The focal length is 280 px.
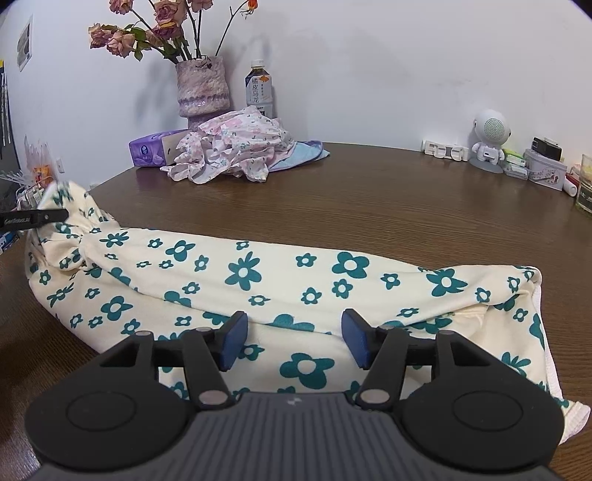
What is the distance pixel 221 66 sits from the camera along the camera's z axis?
0.562 metres

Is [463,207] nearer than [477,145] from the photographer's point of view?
Yes

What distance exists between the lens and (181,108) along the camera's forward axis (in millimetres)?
589

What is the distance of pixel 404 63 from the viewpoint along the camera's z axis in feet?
1.550

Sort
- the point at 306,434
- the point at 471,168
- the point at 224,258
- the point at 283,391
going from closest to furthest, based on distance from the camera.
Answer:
1. the point at 306,434
2. the point at 283,391
3. the point at 224,258
4. the point at 471,168

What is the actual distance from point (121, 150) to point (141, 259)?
987mm

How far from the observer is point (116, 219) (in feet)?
1.117

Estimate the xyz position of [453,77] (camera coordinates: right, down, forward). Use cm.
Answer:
(34.6, -37.8, 44.3)

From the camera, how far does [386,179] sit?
0.403 m

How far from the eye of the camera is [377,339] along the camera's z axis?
0.313ft

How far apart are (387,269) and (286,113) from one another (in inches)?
22.70

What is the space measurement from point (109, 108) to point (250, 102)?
2.354ft

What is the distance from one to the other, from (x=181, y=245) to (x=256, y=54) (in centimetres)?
59.4

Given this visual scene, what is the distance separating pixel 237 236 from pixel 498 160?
0.556 m

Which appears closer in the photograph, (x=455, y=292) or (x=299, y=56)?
(x=455, y=292)

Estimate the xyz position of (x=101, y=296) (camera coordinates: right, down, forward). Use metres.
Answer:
(-0.160, 0.039, 0.185)

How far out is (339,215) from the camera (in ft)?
0.998

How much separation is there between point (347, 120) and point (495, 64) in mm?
395

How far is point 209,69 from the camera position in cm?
53.6

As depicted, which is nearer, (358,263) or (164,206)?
(358,263)

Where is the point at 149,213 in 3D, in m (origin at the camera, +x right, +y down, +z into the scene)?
(-0.204, -0.051, 0.345)

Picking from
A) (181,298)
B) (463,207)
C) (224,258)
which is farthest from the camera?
(463,207)

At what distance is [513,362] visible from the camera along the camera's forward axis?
0.387 ft
